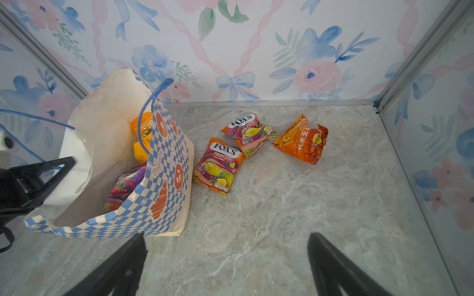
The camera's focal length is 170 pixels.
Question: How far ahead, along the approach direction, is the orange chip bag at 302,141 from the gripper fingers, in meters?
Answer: Around 0.353 meters.

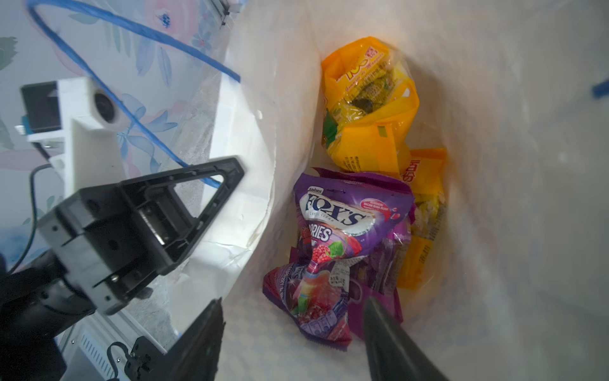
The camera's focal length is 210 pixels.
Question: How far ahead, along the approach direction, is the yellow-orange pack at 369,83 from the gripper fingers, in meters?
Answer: Around 0.215 meters.

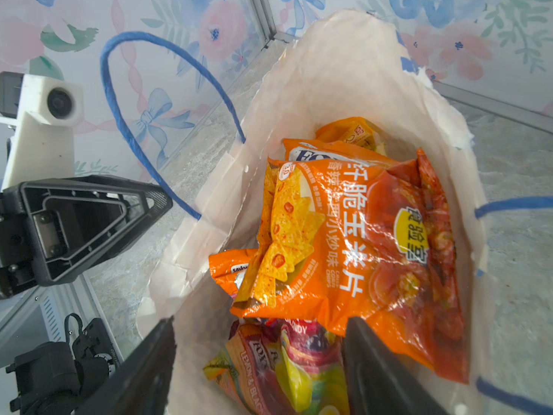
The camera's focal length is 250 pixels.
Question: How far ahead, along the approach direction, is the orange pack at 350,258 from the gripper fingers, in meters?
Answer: Around 0.065 meters.

